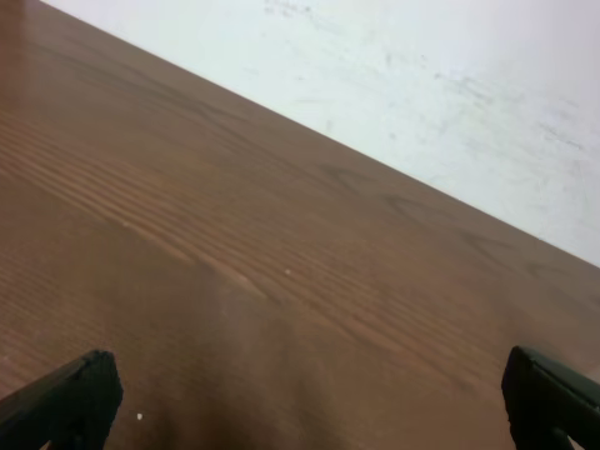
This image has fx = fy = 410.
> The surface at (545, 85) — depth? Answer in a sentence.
I'd say 20 inches.
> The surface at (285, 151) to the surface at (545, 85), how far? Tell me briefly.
About 13 inches apart.
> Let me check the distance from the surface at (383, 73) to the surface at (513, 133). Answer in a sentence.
It comes to 8 inches.
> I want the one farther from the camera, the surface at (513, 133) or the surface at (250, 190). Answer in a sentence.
The surface at (513, 133), it's more distant.
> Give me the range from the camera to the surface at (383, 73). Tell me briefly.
Somewhere near 21 inches.
